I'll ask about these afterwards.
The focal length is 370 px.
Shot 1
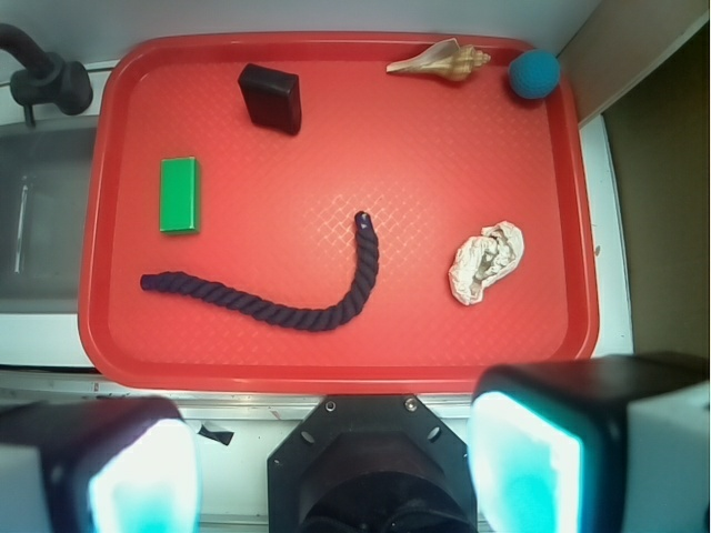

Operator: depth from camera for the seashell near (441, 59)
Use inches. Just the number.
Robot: 12.0
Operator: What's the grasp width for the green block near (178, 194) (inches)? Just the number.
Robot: 1.2
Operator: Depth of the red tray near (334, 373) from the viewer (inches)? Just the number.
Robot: 10.7
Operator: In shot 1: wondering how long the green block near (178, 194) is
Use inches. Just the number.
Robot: 2.4
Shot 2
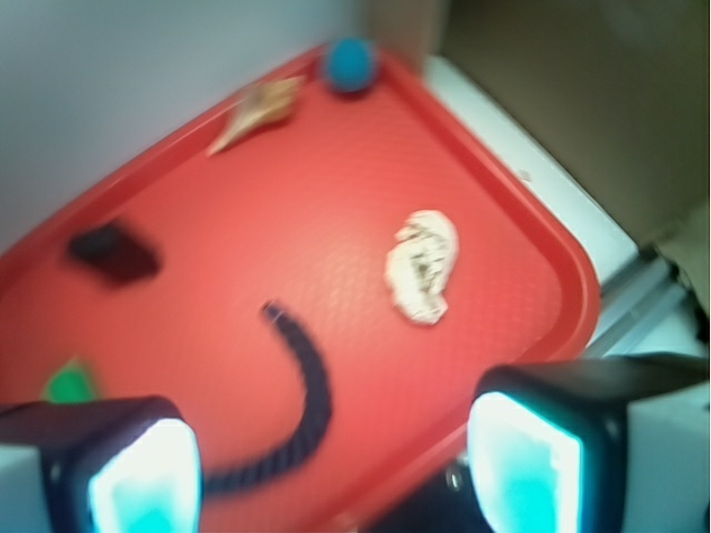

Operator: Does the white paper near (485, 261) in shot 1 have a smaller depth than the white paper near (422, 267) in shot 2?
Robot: nope
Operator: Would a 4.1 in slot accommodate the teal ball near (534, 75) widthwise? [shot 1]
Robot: yep
